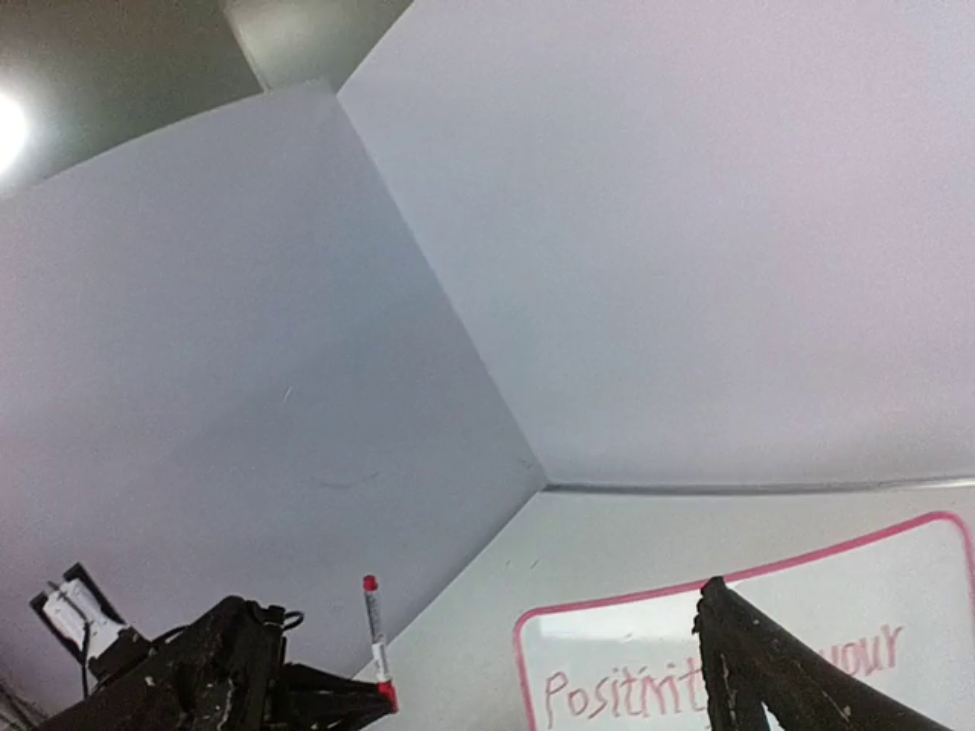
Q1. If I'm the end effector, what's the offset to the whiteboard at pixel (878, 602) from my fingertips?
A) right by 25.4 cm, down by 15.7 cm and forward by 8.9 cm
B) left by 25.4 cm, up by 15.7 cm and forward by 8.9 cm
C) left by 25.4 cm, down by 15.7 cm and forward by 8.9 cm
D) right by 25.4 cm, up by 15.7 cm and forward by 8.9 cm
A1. A

